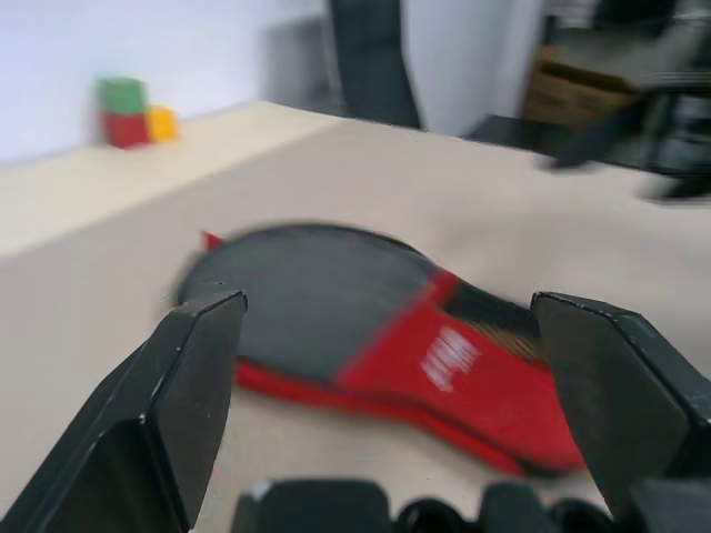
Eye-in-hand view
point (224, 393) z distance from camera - 9 centimeters.
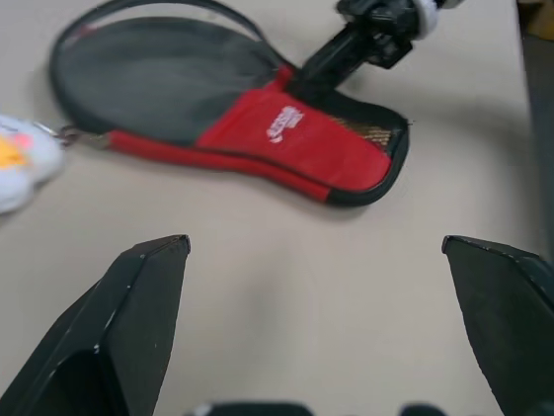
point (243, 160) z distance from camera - 26 centimeters.
